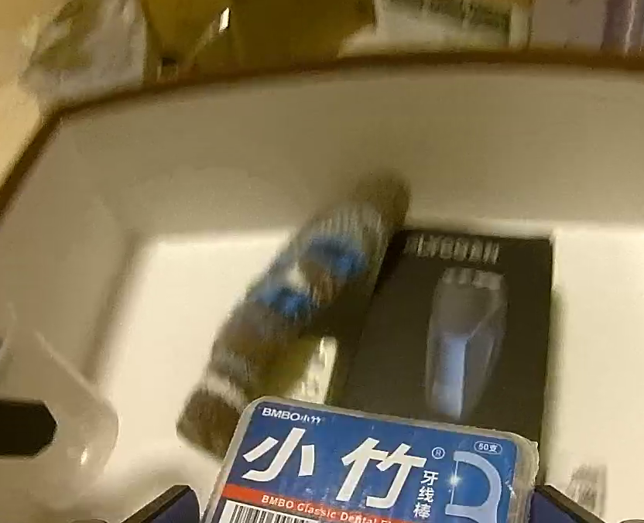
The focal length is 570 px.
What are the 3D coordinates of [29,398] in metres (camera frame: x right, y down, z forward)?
(-0.095, 0.041, 0.166)

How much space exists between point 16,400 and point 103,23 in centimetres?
96.0

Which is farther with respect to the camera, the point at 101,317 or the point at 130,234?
the point at 130,234

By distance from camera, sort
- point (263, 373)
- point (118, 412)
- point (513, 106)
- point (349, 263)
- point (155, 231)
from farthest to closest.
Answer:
point (155, 231), point (118, 412), point (513, 106), point (349, 263), point (263, 373)

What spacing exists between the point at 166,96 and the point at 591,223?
0.798 feet

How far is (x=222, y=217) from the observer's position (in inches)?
13.54

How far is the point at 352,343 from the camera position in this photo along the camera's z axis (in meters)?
0.24

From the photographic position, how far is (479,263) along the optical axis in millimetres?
253

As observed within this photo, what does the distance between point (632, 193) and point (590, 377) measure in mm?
110

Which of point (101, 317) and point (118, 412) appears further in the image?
point (101, 317)

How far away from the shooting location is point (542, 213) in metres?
0.31

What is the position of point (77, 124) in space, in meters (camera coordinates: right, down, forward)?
(-0.135, -0.079, 0.297)

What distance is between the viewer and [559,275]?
0.30 metres

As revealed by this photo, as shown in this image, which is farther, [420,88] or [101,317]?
[101,317]

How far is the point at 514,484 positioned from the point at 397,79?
0.20 m

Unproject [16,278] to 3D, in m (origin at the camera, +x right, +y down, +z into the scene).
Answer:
(-0.150, 0.004, 0.257)

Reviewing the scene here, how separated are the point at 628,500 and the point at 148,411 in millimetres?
237

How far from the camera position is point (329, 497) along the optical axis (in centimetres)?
12.4

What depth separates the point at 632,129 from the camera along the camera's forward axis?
258 mm

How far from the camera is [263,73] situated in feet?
0.89

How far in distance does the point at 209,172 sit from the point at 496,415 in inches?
7.97

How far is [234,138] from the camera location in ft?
0.98

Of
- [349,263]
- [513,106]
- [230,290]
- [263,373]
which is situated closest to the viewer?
[263,373]
